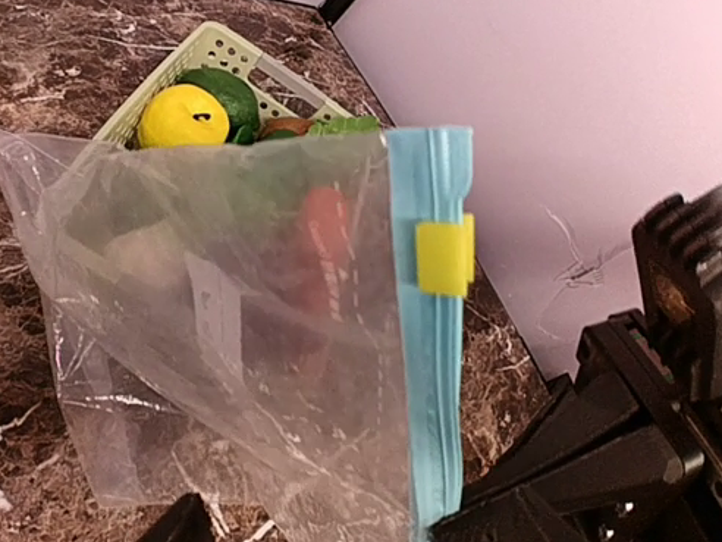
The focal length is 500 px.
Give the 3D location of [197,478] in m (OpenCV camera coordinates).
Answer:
(-0.113, 0.145, 0.319)

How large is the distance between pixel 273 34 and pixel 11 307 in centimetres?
51.7

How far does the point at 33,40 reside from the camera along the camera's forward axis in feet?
1.24

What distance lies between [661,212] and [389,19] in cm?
77.9

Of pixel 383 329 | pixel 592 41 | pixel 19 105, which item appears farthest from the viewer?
pixel 592 41

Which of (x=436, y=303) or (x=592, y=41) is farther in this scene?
(x=592, y=41)

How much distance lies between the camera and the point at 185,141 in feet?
1.21

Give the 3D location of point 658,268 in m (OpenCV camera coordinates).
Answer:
(0.071, 0.000, 0.107)

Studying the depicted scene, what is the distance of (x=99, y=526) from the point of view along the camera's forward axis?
26.0 cm

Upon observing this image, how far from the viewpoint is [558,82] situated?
2.048 feet

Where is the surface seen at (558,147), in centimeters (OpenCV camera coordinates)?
(27.5, -16.8, 64.8)

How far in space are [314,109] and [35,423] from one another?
415 millimetres

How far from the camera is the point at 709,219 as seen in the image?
0.09 metres

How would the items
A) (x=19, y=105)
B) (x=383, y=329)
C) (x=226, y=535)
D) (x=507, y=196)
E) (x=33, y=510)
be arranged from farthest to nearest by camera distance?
(x=507, y=196) > (x=19, y=105) > (x=33, y=510) > (x=383, y=329) > (x=226, y=535)

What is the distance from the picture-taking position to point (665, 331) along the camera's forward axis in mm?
118

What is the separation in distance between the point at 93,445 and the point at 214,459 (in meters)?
0.09

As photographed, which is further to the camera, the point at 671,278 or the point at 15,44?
the point at 15,44

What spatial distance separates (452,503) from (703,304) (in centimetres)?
9.5

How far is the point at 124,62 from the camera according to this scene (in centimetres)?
44.4

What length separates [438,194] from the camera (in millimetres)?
93

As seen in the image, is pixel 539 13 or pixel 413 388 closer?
pixel 413 388

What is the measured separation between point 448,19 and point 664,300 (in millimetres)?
713

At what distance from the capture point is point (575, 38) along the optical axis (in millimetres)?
592
